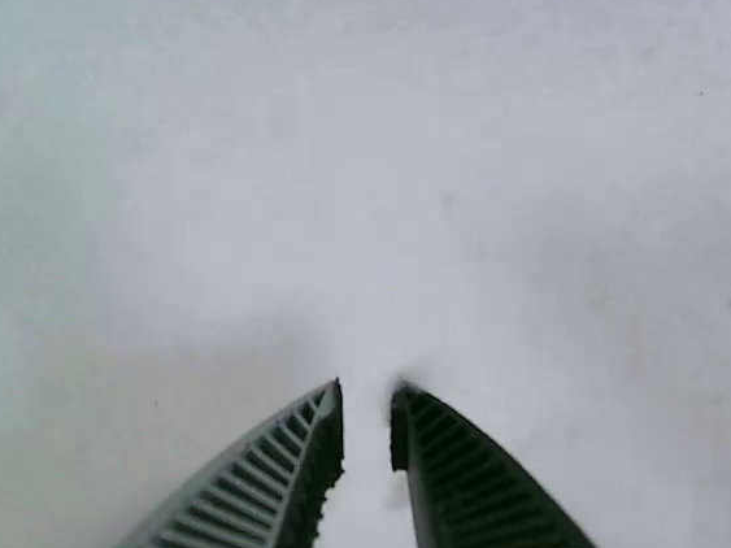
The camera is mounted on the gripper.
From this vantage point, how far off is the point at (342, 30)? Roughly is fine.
20 cm
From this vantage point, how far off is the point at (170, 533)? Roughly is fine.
9 cm
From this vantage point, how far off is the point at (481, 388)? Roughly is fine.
17 cm
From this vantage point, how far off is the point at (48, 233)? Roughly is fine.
17 cm
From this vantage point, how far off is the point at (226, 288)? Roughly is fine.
17 cm
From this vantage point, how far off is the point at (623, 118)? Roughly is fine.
19 cm
